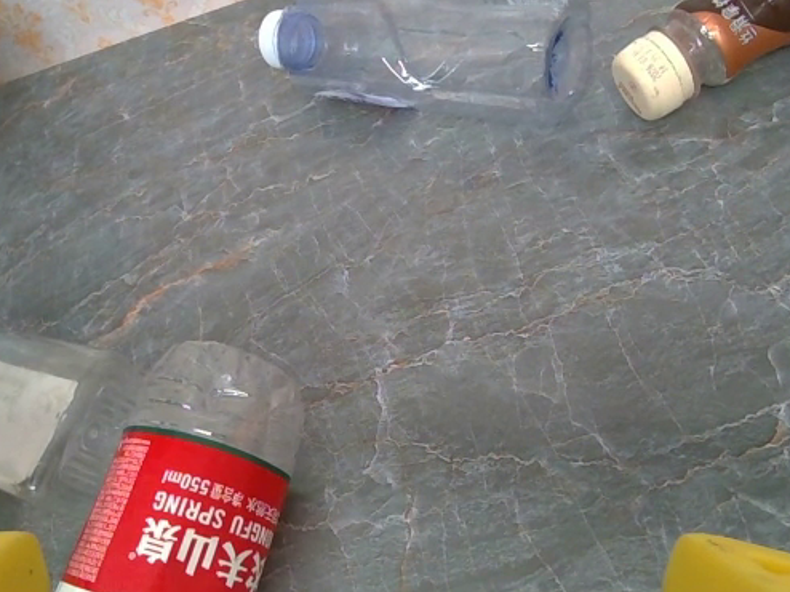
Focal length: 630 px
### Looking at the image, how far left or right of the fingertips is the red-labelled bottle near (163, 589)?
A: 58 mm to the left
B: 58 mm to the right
A

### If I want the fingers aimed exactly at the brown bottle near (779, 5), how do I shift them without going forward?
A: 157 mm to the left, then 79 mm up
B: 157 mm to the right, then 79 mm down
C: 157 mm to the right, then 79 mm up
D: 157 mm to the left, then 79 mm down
C

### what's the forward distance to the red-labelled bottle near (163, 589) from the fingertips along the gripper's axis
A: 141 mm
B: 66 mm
B

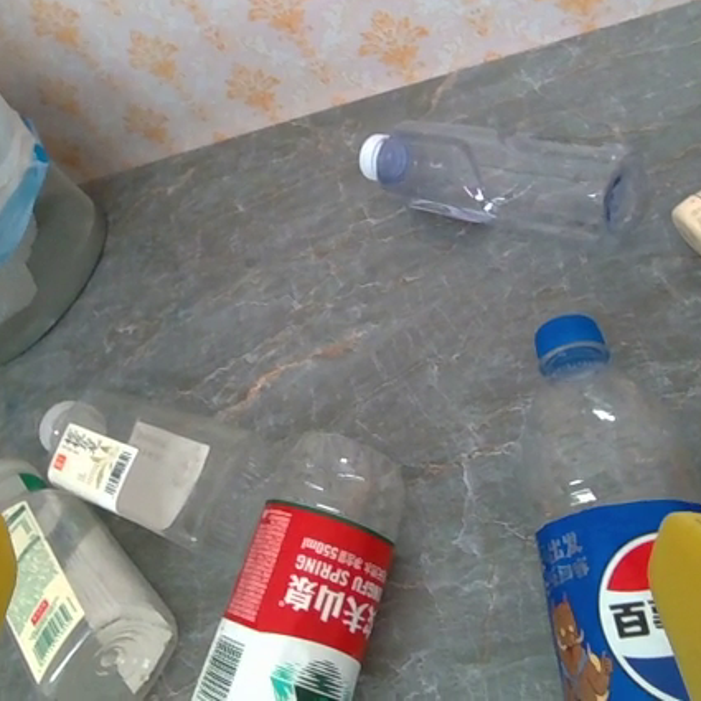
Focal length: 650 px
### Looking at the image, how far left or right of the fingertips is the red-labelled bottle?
8 mm to the left.

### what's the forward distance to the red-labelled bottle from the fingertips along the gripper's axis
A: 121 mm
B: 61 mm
A

